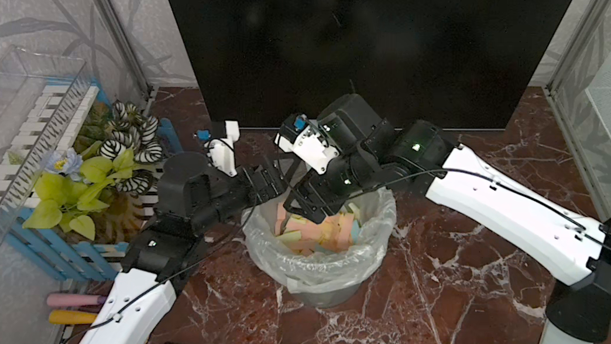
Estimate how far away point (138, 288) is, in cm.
50.0
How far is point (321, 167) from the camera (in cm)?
62.5
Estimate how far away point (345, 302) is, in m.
0.850
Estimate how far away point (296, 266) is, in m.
0.627
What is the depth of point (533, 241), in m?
0.461
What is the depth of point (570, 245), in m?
0.445
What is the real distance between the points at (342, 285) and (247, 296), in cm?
26.5
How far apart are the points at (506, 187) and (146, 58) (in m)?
1.033
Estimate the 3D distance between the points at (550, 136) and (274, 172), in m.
0.827
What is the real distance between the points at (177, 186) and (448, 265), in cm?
61.1
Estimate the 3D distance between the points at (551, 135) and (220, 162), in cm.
89.6
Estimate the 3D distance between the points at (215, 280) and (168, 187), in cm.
43.5
